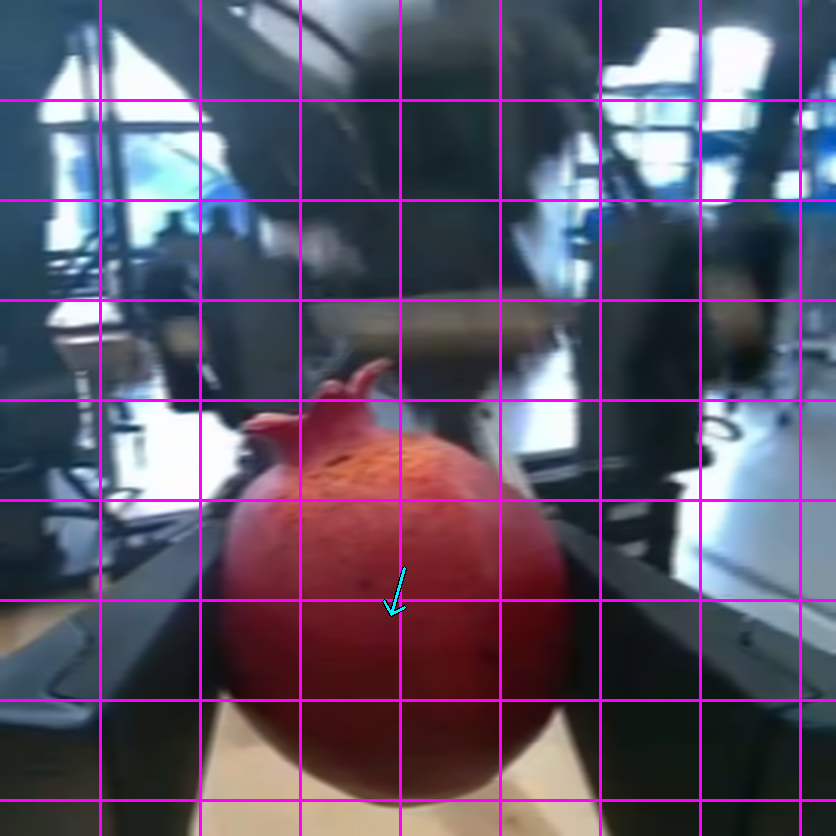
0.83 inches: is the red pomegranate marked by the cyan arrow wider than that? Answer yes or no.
yes
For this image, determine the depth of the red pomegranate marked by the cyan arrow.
The camera is separated from the red pomegranate marked by the cyan arrow by 3.2 inches.
